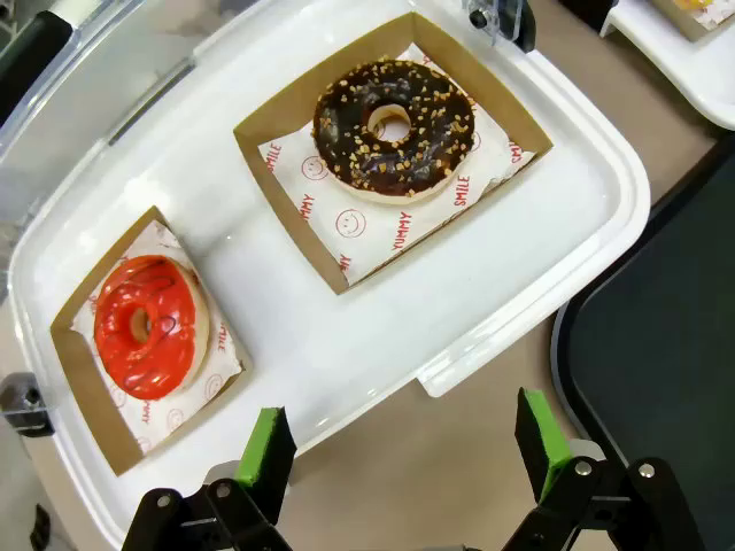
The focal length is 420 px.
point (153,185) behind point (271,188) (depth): 5 centimeters
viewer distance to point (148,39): 24 centimeters
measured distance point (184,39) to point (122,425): 30 centimeters
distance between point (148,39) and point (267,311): 22 centimeters
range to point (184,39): 26 centimeters
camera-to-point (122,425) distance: 26 centimeters
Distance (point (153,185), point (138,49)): 11 centimeters
